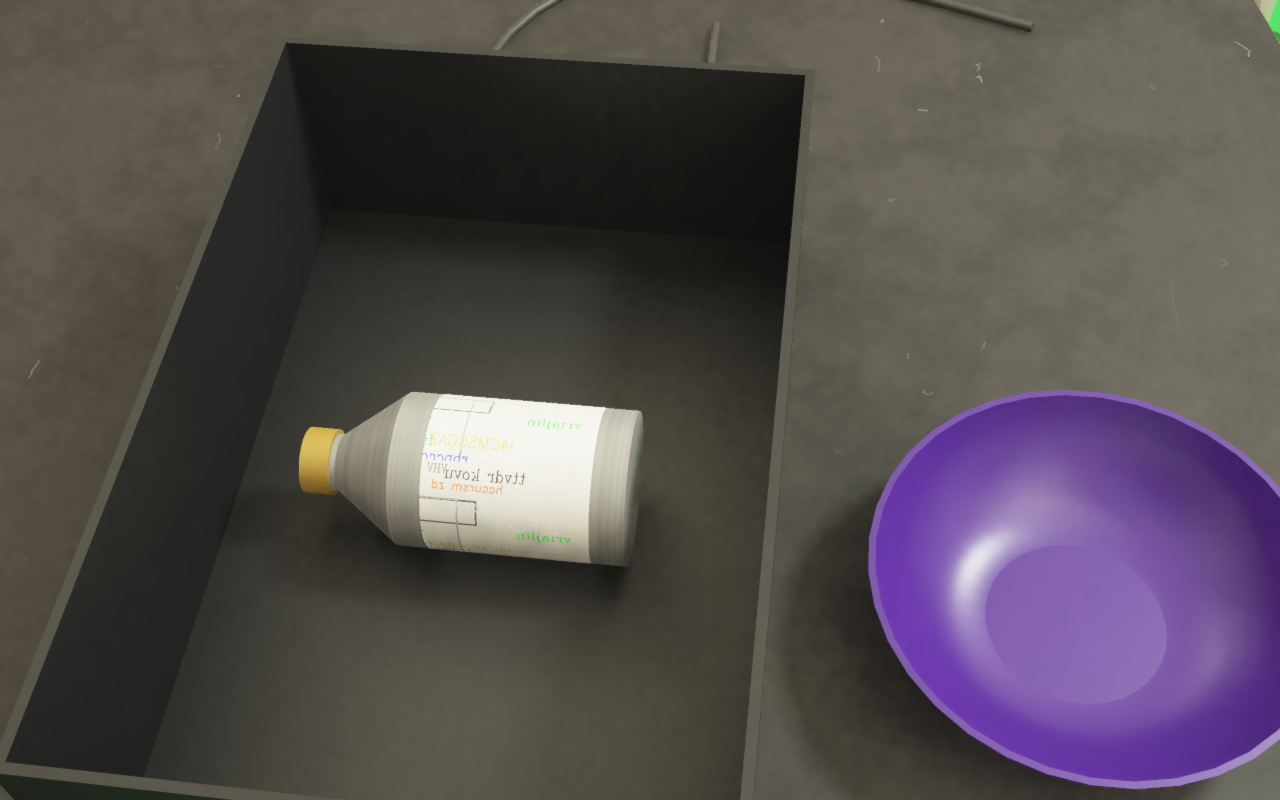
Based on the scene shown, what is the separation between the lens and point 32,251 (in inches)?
32.63

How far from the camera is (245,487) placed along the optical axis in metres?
0.730

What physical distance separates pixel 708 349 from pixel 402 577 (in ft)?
0.632

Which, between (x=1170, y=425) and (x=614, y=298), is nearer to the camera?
(x=1170, y=425)

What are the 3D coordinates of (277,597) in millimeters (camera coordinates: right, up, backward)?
(-164, -90, -694)

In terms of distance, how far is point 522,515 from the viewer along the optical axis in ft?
2.147

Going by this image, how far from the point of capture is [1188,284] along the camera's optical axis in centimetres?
79.2

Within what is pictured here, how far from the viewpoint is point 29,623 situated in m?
0.693

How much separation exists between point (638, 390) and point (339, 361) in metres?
0.153

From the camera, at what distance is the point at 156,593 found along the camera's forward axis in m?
0.642

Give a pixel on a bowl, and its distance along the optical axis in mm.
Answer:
(1087,587), 684 mm

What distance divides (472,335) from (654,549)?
15.8 cm

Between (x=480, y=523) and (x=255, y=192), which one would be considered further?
(x=255, y=192)

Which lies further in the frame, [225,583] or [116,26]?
[116,26]

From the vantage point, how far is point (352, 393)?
0.762 meters

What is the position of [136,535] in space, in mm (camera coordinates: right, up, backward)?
(-203, -55, -617)

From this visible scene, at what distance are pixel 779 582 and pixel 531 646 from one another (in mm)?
116

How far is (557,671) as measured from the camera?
2.193 ft
